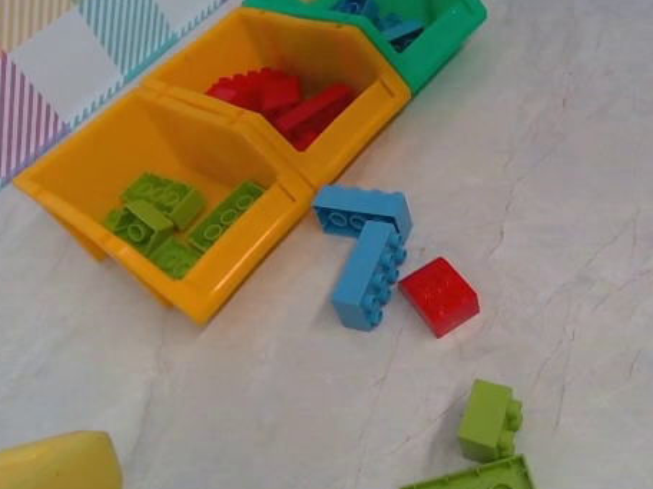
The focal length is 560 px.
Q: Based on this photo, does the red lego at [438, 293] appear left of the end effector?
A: No.
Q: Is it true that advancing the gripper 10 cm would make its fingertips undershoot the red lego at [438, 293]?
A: Yes.
